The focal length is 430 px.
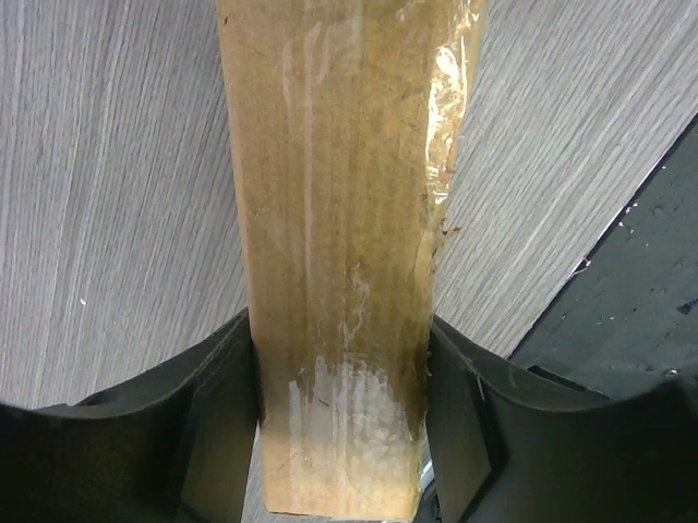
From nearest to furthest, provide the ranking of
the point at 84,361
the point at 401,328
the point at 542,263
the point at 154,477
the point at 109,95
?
the point at 154,477 → the point at 401,328 → the point at 109,95 → the point at 542,263 → the point at 84,361

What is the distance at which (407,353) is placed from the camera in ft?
0.356

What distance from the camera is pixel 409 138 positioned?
0.284 ft

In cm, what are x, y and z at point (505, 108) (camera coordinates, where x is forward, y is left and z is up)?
(17.5, -6.4, 6.4)

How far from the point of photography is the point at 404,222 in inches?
3.70

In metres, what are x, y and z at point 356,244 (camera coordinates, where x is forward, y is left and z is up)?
(0.096, -0.001, 0.004)

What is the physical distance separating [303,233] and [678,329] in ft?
0.717

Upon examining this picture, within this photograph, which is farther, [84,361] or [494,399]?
[84,361]

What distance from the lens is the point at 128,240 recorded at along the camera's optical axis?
204 mm

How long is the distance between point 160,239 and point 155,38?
8.6 centimetres

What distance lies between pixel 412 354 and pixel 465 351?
1.6 cm

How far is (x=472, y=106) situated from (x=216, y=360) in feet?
0.467

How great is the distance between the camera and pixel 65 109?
179mm

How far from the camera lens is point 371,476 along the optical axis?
123 mm

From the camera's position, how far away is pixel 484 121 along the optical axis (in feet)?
0.580

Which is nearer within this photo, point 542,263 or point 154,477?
point 154,477

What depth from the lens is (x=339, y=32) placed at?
8.0cm

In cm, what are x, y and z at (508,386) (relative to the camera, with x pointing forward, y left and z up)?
(7.7, -2.9, -2.2)

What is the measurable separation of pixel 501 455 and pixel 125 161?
188 millimetres

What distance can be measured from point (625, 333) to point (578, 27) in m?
0.149

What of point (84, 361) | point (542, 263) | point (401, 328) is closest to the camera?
point (401, 328)

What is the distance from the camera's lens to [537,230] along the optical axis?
19.7cm

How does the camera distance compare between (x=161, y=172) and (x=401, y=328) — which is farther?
(x=161, y=172)
